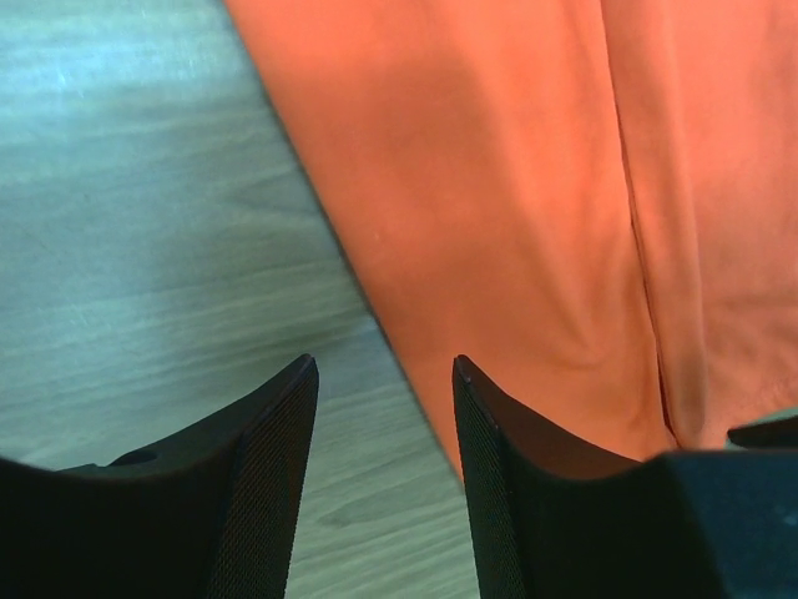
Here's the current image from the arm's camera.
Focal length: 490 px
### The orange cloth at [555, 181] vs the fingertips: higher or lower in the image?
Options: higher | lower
higher

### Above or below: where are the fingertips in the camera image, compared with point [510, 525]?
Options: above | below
above

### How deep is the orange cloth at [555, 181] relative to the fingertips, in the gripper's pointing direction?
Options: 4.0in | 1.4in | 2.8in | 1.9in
2.8in

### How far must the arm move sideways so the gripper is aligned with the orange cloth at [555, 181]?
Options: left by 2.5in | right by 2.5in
right by 2.5in

